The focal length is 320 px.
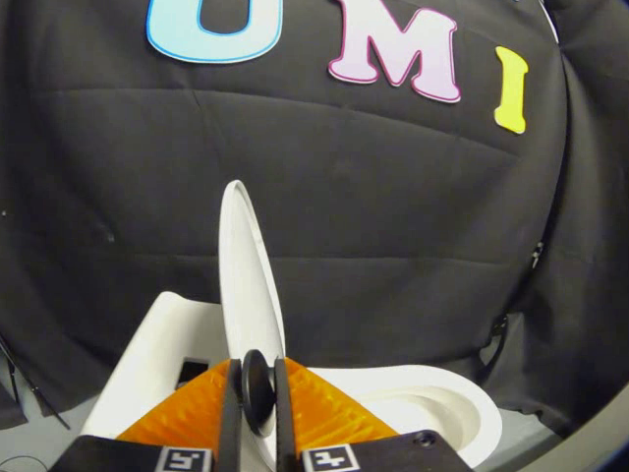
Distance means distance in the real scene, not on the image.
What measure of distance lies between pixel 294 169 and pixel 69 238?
55.7 centimetres

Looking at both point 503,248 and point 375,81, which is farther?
point 503,248

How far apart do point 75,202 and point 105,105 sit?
256mm

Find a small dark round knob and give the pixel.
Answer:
(257, 387)

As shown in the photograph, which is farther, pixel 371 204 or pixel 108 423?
pixel 371 204

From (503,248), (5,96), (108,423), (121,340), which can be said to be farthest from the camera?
(503,248)

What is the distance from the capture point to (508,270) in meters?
1.01

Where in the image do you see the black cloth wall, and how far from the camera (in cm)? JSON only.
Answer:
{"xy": [64, 193], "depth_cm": 55.0}

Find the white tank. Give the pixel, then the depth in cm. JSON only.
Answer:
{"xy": [157, 350], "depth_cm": 33.9}

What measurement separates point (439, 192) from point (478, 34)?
58.4cm

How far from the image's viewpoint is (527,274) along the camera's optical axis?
1.06 m

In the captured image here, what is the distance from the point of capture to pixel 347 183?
2.400ft

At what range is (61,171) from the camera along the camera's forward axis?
1.742 feet

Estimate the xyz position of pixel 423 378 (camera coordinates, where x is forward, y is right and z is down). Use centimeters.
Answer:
(58.8, 23.9, 33.4)

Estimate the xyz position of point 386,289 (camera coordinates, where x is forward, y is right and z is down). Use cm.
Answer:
(86.8, 20.3, 16.8)

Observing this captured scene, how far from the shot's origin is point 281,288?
775 millimetres

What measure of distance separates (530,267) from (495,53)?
873 millimetres

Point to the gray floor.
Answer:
(15, 453)

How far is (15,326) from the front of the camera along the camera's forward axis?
2.001ft

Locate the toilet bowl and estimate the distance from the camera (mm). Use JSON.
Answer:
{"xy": [442, 409], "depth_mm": 550}

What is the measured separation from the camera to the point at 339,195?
736mm

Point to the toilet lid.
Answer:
(247,271)

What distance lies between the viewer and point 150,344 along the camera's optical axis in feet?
1.12
